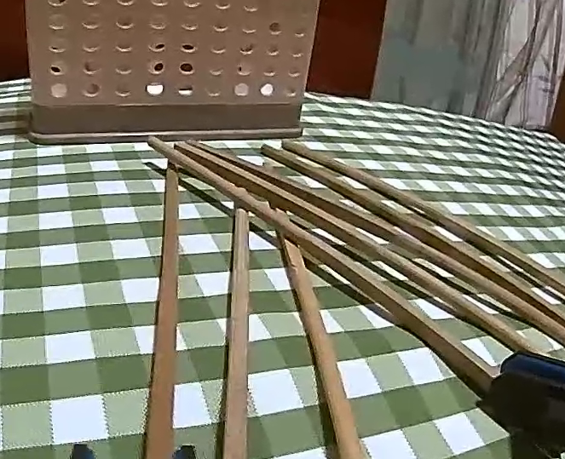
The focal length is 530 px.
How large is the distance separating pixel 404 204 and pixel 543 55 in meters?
2.08

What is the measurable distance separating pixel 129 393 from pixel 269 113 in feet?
0.81

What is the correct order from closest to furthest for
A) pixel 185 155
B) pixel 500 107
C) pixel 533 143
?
pixel 185 155 → pixel 533 143 → pixel 500 107

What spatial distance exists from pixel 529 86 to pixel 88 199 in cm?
218.5

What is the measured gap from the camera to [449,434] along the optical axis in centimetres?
15.3

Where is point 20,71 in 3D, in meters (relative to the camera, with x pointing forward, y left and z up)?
(0.587, 0.313, 0.214)

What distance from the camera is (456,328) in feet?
0.66

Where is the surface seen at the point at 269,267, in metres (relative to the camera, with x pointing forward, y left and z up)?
(0.211, 0.005, -0.015)

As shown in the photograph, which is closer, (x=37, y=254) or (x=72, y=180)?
(x=37, y=254)

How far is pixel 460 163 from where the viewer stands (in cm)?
40.3

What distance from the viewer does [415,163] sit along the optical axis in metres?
0.37

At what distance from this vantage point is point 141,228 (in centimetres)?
21.9

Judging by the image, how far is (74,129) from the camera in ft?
0.97

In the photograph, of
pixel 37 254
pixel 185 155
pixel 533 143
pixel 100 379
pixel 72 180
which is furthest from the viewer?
pixel 533 143

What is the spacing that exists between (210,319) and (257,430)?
48 millimetres

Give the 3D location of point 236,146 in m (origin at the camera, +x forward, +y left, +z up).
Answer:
(0.329, 0.027, 0.052)

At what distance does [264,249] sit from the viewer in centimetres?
22.2

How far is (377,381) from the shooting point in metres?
0.17

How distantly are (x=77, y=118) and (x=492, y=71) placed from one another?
5.520 ft

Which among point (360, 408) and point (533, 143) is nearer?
point (360, 408)

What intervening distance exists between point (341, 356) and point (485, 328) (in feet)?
0.23

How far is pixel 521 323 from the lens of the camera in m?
0.22

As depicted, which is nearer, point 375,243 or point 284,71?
point 375,243
